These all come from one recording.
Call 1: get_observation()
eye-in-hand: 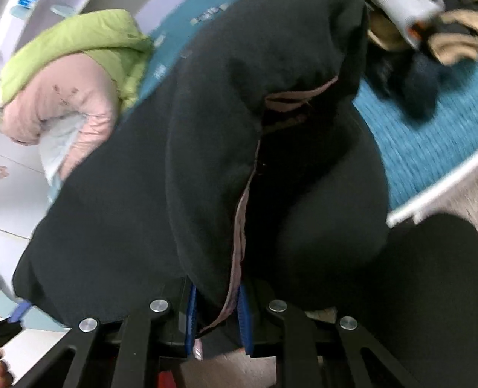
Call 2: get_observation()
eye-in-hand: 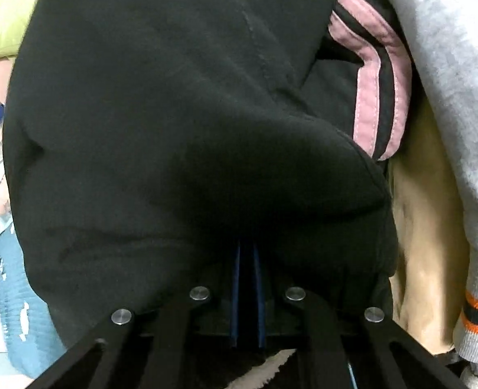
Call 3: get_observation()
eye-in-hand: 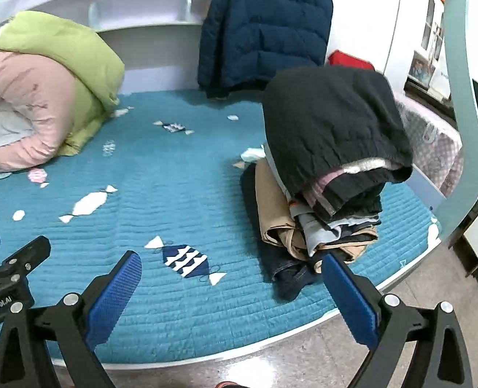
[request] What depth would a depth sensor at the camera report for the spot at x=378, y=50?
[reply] 46.1 inches
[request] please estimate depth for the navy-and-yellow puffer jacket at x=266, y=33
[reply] 29.8 inches
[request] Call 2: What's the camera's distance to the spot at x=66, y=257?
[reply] 4.3 inches
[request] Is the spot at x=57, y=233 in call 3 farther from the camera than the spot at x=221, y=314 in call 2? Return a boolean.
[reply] true
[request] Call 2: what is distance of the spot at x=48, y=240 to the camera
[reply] 4.4 inches
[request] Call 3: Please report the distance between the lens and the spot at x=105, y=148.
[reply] 25.6 inches
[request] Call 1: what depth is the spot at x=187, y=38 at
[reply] 26.9 inches
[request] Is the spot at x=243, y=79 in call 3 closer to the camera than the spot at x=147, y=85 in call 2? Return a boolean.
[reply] false
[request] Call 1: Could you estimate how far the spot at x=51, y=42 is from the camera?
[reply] 19.6 inches
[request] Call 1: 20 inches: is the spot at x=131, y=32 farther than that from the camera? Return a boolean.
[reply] true
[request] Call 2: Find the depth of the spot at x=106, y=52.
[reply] 3.8 inches
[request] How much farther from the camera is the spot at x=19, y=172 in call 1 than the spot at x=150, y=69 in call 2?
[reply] 30.1 inches
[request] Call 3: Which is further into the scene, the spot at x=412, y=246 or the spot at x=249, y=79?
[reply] the spot at x=249, y=79
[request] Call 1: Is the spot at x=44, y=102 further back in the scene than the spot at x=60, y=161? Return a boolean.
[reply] false
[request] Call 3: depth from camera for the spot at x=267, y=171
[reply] 19.4 inches
